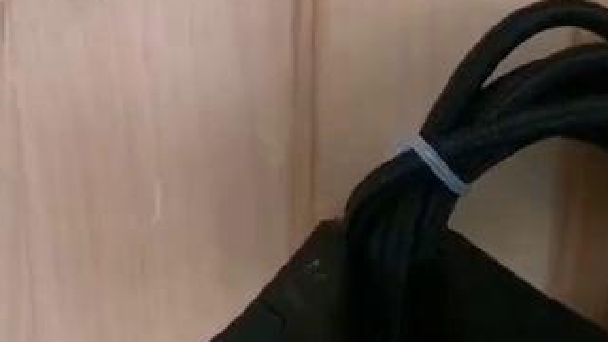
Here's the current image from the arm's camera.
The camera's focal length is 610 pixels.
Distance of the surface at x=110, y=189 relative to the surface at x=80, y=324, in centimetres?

roughly 2.6 cm

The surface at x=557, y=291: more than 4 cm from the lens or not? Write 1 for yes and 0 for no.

1

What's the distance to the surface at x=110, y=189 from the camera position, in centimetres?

roughly 10.8 cm

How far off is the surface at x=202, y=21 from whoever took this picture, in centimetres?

roughly 10.0 cm

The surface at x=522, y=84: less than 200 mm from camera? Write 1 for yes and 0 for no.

1

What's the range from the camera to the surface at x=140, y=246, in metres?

roughly 0.110 m

